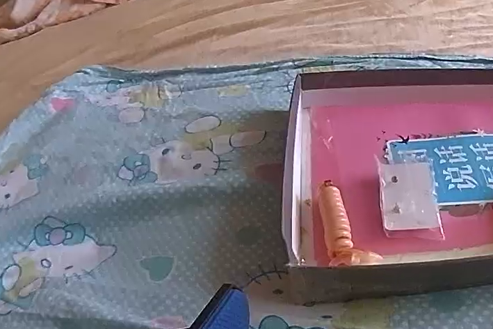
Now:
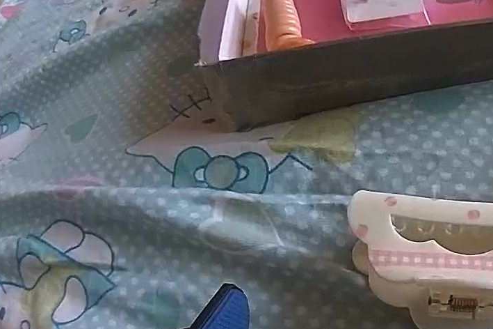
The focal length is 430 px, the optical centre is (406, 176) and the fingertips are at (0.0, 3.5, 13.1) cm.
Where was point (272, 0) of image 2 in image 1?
[327, 200]
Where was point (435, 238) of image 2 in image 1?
out of view
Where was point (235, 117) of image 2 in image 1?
[304, 297]
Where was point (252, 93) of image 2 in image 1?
[320, 286]
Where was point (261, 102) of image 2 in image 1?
[325, 292]
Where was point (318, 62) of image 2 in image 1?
[372, 276]
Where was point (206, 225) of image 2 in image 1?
out of view
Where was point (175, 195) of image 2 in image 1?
out of view
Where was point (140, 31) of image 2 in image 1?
[210, 193]
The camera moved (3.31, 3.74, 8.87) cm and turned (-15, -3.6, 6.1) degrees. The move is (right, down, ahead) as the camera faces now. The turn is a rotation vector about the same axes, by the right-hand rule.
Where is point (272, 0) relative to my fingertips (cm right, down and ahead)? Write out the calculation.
Match in image 1: (327, 200)
Lens distortion: too large to triangulate
Depth ≈ 21.0 cm
Right of the camera ≈ -7.2 cm
Down from the camera ≈ -9.5 cm
Offset = (right, down, depth) - fingertips = (-7.2, -9.5, 21.0) - (0.0, 3.5, 13.1) = (-7.2, -13.0, 7.9) cm
Is that point where the fingertips would close? no
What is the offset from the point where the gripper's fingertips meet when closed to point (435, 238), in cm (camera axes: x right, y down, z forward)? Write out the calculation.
Match in image 1: out of view, so can't triangulate
Depth ≈ 13.2 cm
Right of the camera = (x - centre x) · depth / focal length = (435 - 406) · 13.2 / 430 = 0.9 cm
Down from the camera = (y - centre y) · depth / focal length = (238 - 176) · 13.2 / 430 = 1.9 cm
Offset = (right, down, depth) - fingertips = (0.9, 1.9, 13.2) - (0.0, 3.5, 13.1) = (0.9, -1.6, 0.1) cm
Is that point where the fingertips would close? maybe
